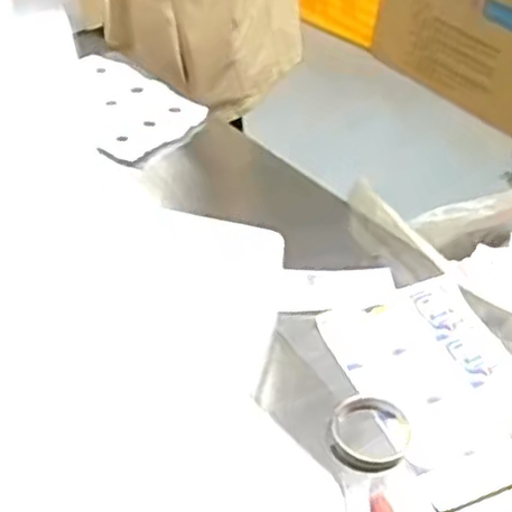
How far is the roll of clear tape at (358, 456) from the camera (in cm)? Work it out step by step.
Endpoints: (328, 434), (411, 434)
True size ~ 8.9 cm
Size in the image = 411 - 328 = 83 px
Focal length ~ 770 px
Depth = focal length * true size / size in the image = 770 * 8.9 / 83 = 82.6 cm
